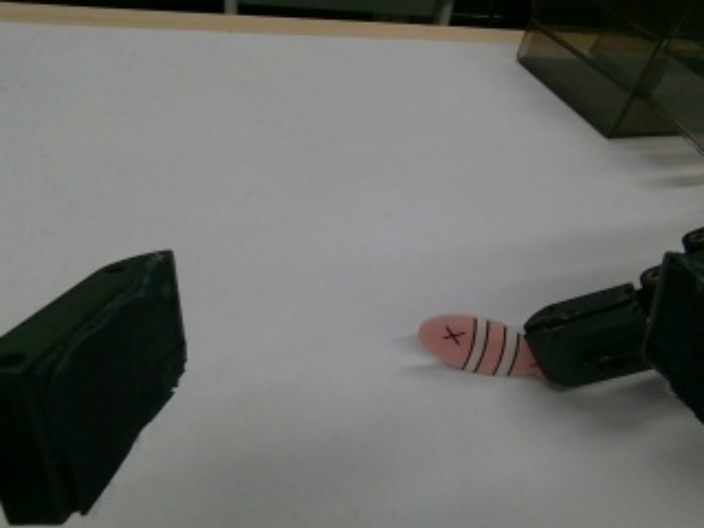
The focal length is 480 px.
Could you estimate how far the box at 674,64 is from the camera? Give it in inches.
11.9 inches.
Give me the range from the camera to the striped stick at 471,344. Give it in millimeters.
Somewhere near 176 millimeters.
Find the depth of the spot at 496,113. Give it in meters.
0.341 meters, roughly.
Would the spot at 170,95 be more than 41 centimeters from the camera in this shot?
No
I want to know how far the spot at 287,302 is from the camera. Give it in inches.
Maybe 7.6 inches.
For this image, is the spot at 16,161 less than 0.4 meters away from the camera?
Yes
